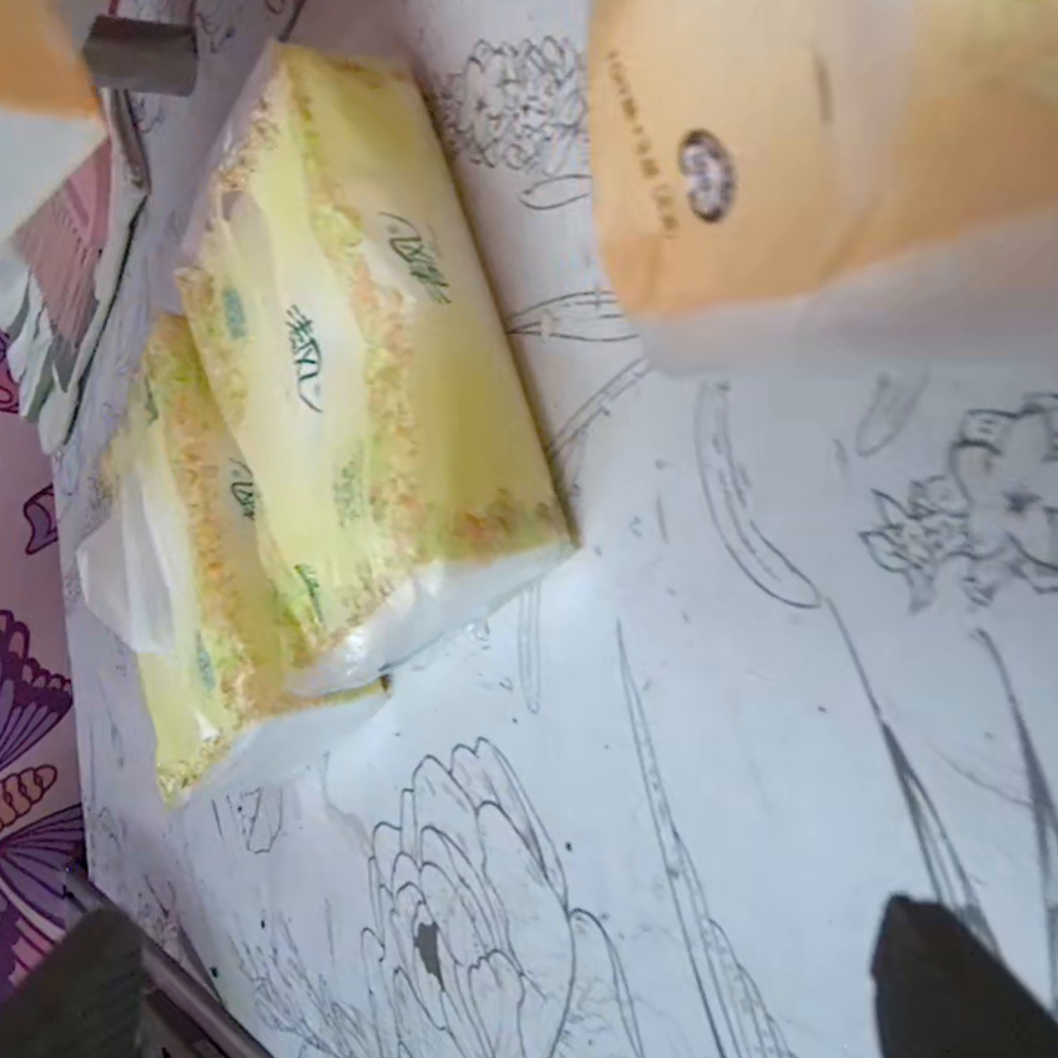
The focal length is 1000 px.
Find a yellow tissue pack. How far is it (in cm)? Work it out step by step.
Pixel: (331, 284)
Edge pixels: (269, 50), (440, 633)
Size in the image = sqrt((440 - 269)**2 + (633 - 50)**2) = 608 px
Actual size ~ 13.4 cm
Depth = focal length * actual size / size in the image = 1000 * 13.4 / 608 = 22.0 cm
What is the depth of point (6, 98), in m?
0.158
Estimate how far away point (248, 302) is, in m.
0.265
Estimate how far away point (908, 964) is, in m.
0.091
